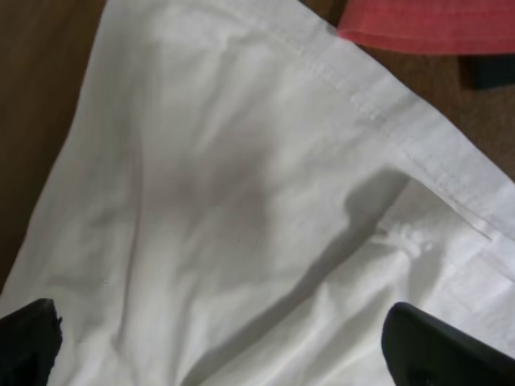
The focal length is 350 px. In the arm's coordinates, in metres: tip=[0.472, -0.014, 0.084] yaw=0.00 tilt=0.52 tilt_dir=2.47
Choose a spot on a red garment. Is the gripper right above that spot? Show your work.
Red garment: pixel (409, 26)
Going straight down, the gripper lands at: (295, 242)
Gap right in the picture ≈ 0.046 m
Gap up in the picture ≈ 0.097 m
Picture right, in the arm's axes = (cos(yaw), sin(yaw)) = (cos(0.00), sin(0.00)) = (1.000, 0.000)
Picture up, in the arm's axes = (-sin(yaw), cos(yaw)) = (0.000, 1.000)
Move = gap right · picture right + gap up · picture up = 0.046 · (1.000, 0.000) + 0.097 · (0.000, 1.000) = (0.046, 0.097) m
New position = tip + move = (0.472, -0.014) + (0.046, 0.097) = (0.518, 0.083) m
Distance to move = √(0.046² + 0.097²) = 0.107 m
Lined up (within 0.02 m)? 0.107 ≥ 0.02, so no
